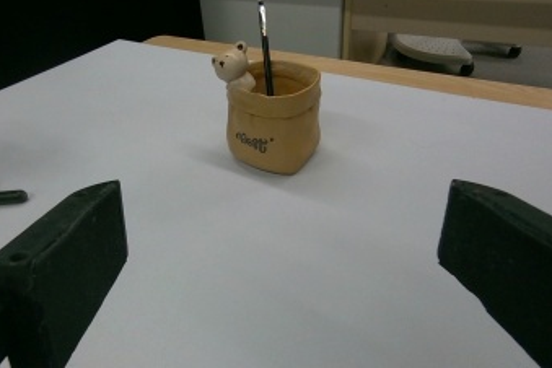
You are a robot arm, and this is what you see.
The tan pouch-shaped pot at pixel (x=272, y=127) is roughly 0.075 m across.
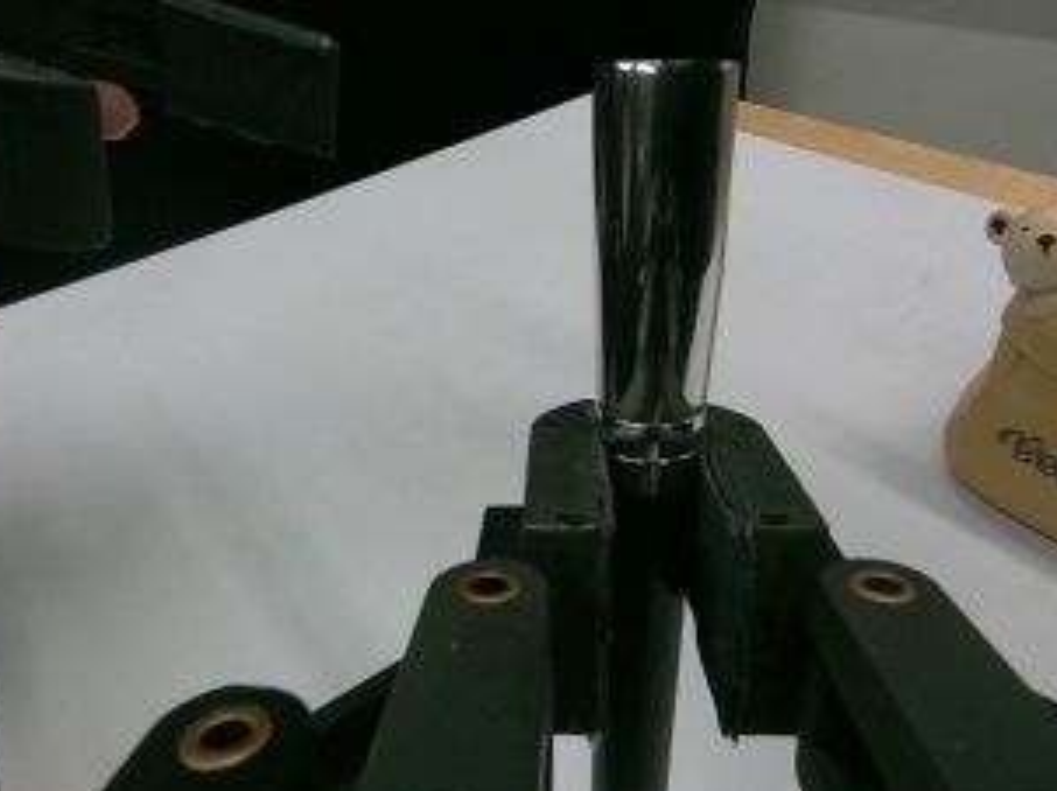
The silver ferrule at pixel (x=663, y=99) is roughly 0.012 m across.
